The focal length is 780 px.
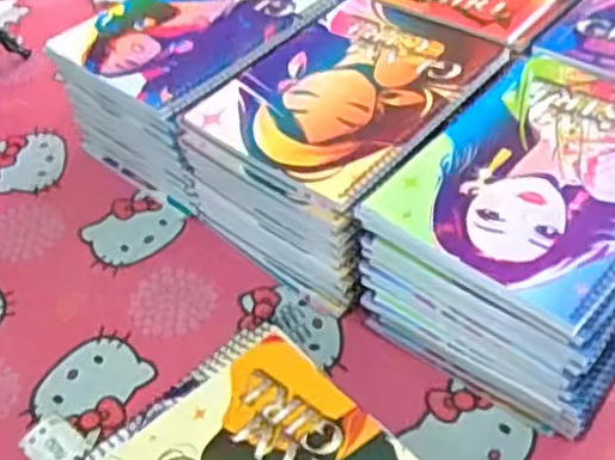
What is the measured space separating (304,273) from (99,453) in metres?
0.18

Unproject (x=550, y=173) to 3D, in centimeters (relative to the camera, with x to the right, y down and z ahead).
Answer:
(15.2, -3.5, 48.4)

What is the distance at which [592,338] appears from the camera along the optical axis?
42.5 cm

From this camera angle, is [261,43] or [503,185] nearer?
[503,185]

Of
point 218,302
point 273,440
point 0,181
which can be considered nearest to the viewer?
point 273,440

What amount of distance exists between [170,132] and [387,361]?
231 mm

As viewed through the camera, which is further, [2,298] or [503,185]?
[2,298]

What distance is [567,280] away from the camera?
0.42m

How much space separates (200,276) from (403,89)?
0.21 m

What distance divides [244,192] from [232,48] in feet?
0.44

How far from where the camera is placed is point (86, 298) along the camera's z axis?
0.60m

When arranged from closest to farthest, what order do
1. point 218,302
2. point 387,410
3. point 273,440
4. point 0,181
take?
point 273,440
point 387,410
point 218,302
point 0,181

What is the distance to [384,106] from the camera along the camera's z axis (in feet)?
1.79

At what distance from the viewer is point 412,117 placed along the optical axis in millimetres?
537

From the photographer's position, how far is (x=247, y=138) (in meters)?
0.54

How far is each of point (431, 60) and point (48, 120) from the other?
391 mm

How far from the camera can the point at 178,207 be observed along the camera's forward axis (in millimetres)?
666

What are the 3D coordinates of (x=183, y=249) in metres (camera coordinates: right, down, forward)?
(-0.100, 0.015, 0.630)

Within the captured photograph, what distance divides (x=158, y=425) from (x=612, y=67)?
395 mm

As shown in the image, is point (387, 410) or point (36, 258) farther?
point (36, 258)

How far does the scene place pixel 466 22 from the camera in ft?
2.00

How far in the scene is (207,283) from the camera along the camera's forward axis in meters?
0.60

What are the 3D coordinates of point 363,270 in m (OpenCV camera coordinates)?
(0.037, 0.027, 0.521)
